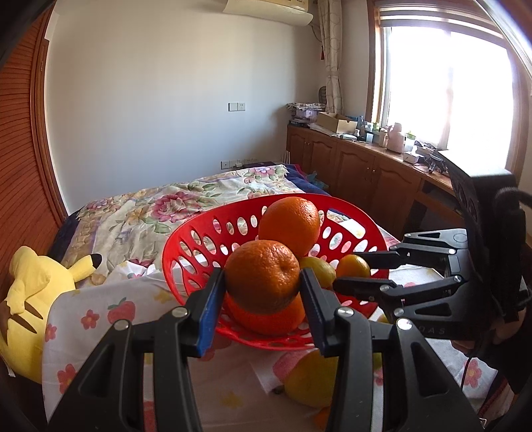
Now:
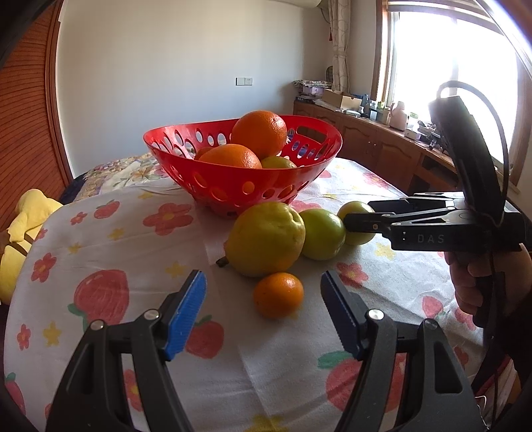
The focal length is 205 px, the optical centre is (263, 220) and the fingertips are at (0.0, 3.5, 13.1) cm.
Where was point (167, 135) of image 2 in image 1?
[183, 238]
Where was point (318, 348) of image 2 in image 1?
out of view
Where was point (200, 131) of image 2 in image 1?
[218, 219]
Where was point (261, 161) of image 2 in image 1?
[300, 265]
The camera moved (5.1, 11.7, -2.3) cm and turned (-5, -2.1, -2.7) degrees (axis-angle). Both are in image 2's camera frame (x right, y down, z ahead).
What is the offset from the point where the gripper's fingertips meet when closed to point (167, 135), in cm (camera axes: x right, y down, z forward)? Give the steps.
In image 1: (183, 238)
Lens distortion: too large to triangulate
Depth ≈ 24.6 cm
Right of the camera ≈ -13.6 cm
Down from the camera ≈ -12.0 cm
Offset = (right, down, depth) − fingertips = (-13.6, -12.0, 24.6) − (0.0, 3.5, 13.1) = (-13.6, -15.5, 11.5) cm
Between the fingers? no
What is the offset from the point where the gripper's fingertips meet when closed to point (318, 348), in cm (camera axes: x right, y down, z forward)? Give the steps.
In image 1: out of view, so can't triangulate
Depth ≈ 12.8 cm
Right of the camera ≈ 4.1 cm
Down from the camera ≈ 9.6 cm
Offset = (right, down, depth) − fingertips = (4.1, 9.6, 12.8) − (0.0, 3.5, 13.1) = (4.1, 6.1, -0.3) cm
Between the fingers? no
